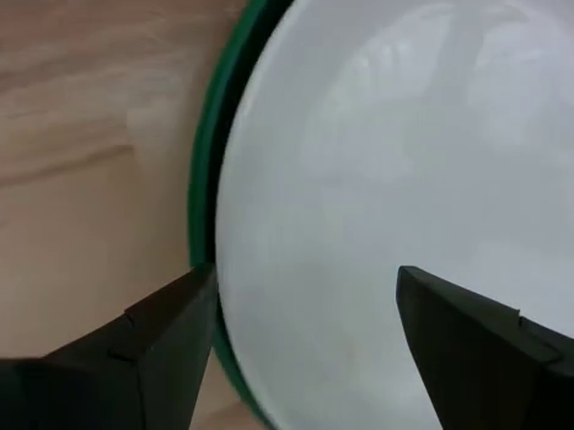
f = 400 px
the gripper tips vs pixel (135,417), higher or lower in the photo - Higher
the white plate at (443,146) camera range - 167 millimetres
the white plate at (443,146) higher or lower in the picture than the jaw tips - Higher
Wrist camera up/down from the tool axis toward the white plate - Up
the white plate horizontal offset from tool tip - Right by 63 millimetres
